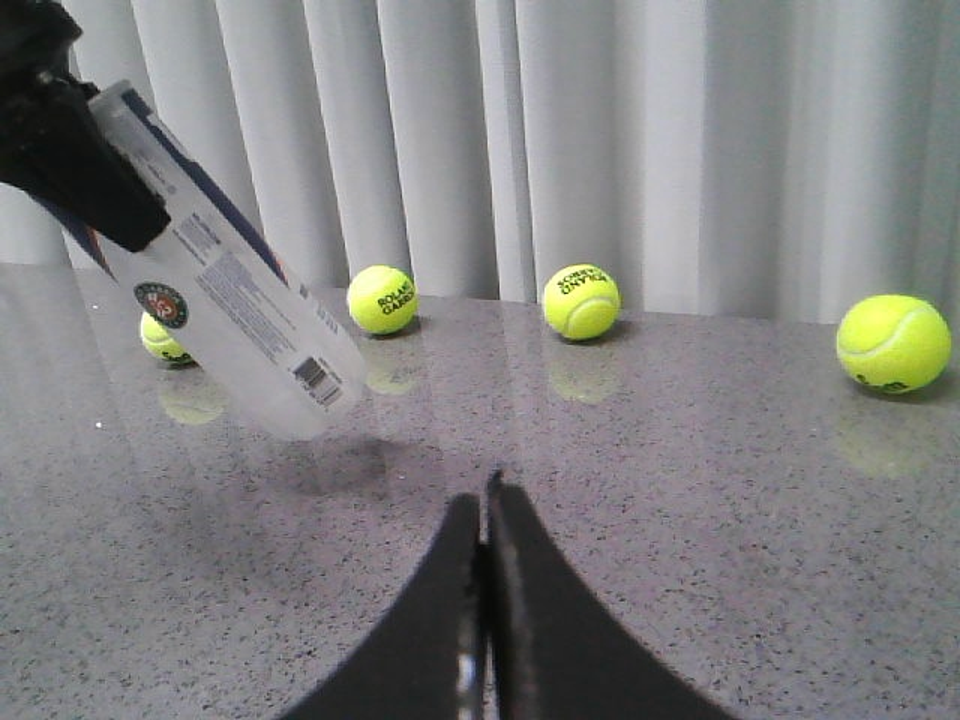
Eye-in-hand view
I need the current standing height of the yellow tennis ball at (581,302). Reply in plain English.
The yellow tennis ball at (581,302) stands 5.9 centimetres high.
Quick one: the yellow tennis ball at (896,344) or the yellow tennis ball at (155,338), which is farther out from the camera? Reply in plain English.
Of the yellow tennis ball at (155,338) and the yellow tennis ball at (896,344), the camera is farther from the yellow tennis ball at (155,338).
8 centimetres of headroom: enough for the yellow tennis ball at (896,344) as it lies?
yep
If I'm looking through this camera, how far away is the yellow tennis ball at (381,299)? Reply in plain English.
The range from the camera to the yellow tennis ball at (381,299) is 70.0 centimetres.
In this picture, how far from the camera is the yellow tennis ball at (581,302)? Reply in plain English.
The camera is separated from the yellow tennis ball at (581,302) by 62.6 centimetres.
